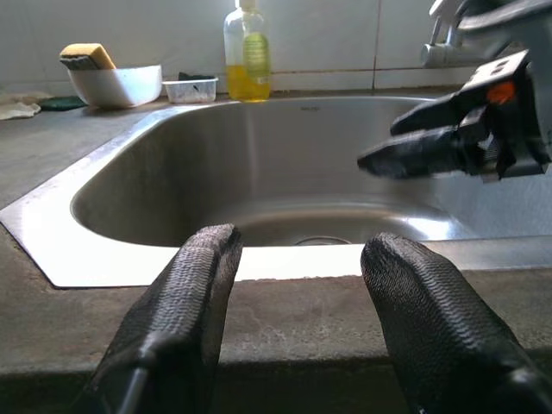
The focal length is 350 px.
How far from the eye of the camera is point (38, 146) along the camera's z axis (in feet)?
1.119

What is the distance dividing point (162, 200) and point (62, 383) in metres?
0.312

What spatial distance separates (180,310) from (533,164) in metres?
0.188

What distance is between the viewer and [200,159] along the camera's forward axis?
0.500 meters

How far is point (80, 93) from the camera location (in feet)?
1.635

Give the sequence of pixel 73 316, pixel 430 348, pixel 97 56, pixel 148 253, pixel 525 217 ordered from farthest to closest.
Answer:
pixel 97 56
pixel 525 217
pixel 148 253
pixel 73 316
pixel 430 348

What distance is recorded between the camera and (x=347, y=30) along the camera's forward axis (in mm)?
562

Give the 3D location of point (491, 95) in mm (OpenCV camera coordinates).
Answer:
(109, -57, 179)

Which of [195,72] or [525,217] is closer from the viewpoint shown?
[525,217]

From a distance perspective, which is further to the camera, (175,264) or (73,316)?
(73,316)

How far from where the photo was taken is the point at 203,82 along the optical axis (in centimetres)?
51.5

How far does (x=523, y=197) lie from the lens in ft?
1.257

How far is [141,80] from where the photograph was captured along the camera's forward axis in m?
0.499

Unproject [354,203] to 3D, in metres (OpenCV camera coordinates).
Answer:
(0.127, -0.005, 0.593)

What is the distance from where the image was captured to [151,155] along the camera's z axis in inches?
14.89

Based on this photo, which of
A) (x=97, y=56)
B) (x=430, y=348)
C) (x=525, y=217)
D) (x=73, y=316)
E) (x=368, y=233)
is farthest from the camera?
(x=368, y=233)

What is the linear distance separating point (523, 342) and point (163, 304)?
102mm

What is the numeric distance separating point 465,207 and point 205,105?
39.4cm

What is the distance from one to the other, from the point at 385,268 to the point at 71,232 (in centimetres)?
15.5

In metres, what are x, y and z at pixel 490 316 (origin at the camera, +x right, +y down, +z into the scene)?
(0.038, 0.020, 0.062)

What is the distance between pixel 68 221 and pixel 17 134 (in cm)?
28.5

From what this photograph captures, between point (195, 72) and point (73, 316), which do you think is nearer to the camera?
point (73, 316)

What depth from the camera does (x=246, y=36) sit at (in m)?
0.508
